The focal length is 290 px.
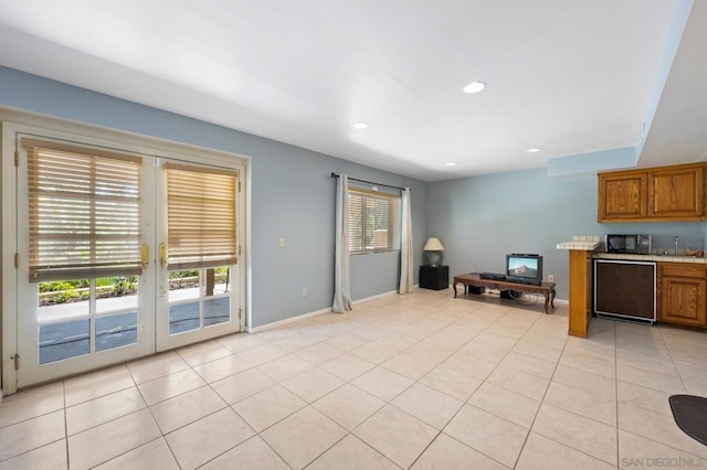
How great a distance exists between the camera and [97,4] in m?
1.59

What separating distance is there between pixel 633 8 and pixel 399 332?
11.0 ft

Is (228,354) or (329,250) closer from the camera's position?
(228,354)

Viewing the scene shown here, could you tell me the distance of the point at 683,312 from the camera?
3.74m

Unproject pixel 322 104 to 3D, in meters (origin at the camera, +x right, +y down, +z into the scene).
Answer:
(-0.30, -1.25, 2.75)

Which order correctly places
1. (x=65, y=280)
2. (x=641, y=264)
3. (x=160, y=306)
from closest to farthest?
(x=65, y=280), (x=160, y=306), (x=641, y=264)

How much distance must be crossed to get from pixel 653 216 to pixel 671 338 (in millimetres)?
1676

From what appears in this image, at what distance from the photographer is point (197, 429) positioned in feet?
6.20

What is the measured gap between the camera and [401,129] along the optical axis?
3.43 m

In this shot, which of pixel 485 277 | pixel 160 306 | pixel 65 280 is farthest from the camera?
pixel 485 277

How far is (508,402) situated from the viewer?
7.15ft

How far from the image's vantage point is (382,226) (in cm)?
574

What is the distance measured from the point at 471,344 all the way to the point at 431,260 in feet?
11.8

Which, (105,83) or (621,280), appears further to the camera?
(621,280)

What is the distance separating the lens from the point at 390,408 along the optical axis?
210 centimetres

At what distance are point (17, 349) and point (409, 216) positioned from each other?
18.0 ft

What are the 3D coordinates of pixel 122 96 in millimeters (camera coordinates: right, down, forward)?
(-2094, -1255, 2611)

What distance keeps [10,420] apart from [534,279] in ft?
19.8

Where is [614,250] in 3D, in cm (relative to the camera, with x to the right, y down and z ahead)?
(402, 25, 445)

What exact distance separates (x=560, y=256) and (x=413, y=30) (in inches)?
198

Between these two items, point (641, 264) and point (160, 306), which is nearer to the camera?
point (160, 306)

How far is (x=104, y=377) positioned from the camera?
254 centimetres

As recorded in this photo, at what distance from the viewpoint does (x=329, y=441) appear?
1781 mm
